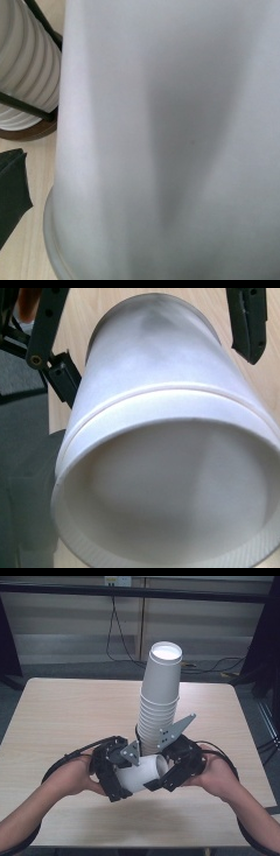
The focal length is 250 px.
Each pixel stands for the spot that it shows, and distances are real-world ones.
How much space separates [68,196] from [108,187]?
0.01m

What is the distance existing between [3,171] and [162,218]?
4.6cm

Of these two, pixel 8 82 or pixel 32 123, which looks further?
pixel 32 123

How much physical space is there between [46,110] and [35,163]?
0.05 metres

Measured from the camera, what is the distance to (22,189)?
0.257ft

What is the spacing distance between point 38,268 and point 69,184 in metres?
0.17

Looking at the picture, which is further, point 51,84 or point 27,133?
point 27,133

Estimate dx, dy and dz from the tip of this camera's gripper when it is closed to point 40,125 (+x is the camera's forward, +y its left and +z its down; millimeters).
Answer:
(93, 86, -20)

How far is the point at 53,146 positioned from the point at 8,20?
0.11m

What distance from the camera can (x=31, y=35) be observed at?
0.494 feet

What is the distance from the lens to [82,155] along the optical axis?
61 millimetres

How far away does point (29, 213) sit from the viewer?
0.21m

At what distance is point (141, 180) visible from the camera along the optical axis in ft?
0.19

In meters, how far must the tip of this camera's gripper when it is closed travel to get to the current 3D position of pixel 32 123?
0.13

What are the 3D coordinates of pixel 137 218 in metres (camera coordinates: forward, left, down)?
(0.061, 0.001, 0.019)

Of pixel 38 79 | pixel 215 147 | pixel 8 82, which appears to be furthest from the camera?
pixel 38 79

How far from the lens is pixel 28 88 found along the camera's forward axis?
16.3 cm

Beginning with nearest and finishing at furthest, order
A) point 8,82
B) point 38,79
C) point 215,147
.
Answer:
1. point 215,147
2. point 8,82
3. point 38,79

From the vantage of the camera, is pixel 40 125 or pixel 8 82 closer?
pixel 8 82

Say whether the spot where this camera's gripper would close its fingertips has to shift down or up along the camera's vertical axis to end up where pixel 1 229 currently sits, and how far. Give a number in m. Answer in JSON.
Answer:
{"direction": "down", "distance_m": 0.018}

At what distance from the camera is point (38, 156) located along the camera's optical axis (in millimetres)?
216

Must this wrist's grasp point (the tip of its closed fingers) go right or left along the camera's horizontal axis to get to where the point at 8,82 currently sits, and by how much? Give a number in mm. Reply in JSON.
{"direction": "left", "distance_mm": 80}

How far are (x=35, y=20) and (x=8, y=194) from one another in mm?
136

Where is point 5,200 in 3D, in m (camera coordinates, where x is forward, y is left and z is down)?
(0.070, 0.039, 0.017)

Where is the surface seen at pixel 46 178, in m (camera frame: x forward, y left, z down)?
(0.213, 0.081, 0.033)

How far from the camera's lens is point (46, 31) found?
0.603 ft

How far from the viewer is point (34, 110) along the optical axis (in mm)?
176
